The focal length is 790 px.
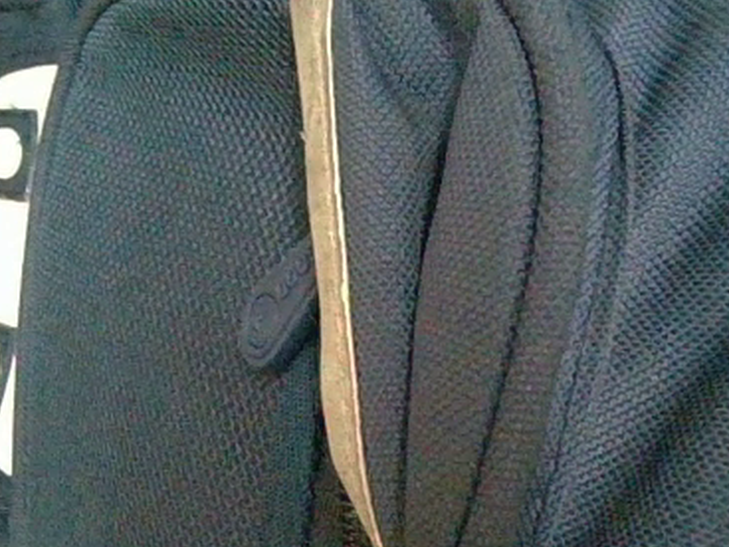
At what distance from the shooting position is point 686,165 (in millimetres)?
97

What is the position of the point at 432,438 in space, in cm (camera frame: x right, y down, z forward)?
(0.7, 1.8, 8.1)

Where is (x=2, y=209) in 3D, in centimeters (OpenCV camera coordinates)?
(-10.2, -1.8, 22.9)

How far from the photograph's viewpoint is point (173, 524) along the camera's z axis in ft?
0.424

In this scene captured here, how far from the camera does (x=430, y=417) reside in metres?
0.083

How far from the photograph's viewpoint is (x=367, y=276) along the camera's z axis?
0.093 m

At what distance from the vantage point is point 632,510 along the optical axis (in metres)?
0.091

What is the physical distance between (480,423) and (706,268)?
0.038m

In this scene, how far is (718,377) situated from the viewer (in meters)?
0.091

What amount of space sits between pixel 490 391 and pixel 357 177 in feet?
0.108

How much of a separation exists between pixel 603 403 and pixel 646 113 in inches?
1.48

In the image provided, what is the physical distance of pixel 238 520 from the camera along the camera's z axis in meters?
0.120

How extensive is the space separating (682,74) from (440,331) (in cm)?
5.0

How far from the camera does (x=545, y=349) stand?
0.077m

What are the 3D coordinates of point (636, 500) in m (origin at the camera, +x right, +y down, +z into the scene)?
(0.033, 0.028, 0.091)

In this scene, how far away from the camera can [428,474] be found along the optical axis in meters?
0.081
